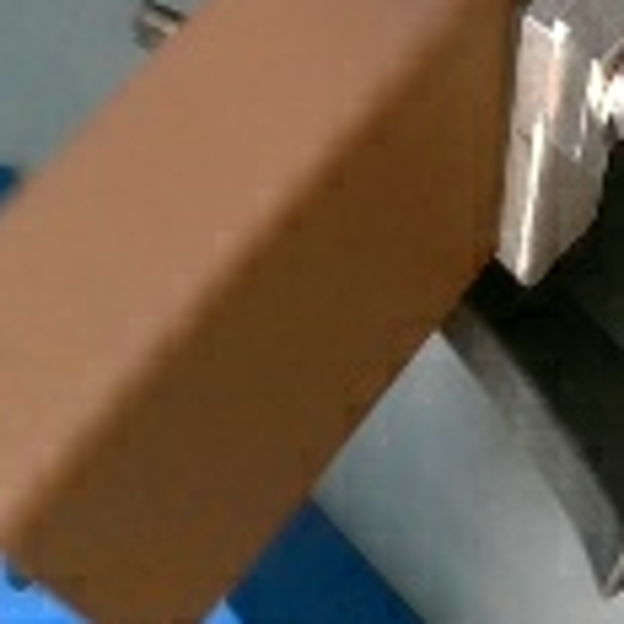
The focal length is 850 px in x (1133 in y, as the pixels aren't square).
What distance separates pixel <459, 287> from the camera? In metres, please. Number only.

0.138

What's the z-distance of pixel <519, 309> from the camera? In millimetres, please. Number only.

157

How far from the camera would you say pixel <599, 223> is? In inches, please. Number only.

7.0

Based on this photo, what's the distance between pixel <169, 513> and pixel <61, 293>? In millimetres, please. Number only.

25

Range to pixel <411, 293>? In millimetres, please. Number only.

129

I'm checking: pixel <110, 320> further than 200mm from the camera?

nope

